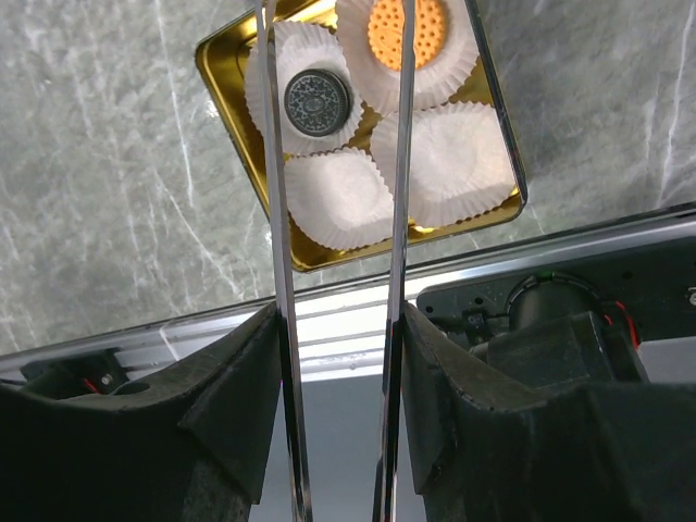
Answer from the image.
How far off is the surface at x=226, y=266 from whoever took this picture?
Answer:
Approximately 16.2 inches.
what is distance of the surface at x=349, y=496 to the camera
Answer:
Approximately 19.2 inches.
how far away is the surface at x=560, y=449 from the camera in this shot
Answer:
Approximately 1.5 inches.
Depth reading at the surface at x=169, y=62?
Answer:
Approximately 13.4 inches.
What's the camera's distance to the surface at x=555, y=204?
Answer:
Approximately 11.5 inches.
